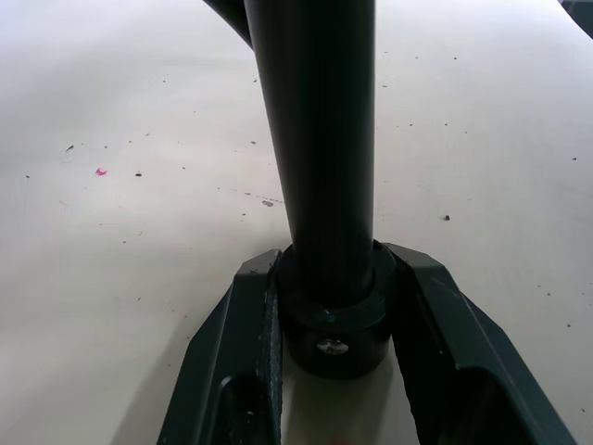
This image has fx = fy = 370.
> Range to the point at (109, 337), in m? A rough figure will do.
Maybe 0.10 m.
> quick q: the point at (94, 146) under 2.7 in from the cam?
nope
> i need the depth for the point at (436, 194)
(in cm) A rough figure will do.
It's roughly 14 cm from the lens.
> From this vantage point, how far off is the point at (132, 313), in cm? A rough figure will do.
Approximately 11 cm.
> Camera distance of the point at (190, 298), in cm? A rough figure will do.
Approximately 11 cm.
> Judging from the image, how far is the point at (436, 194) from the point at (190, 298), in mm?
Around 96 mm, point to point.
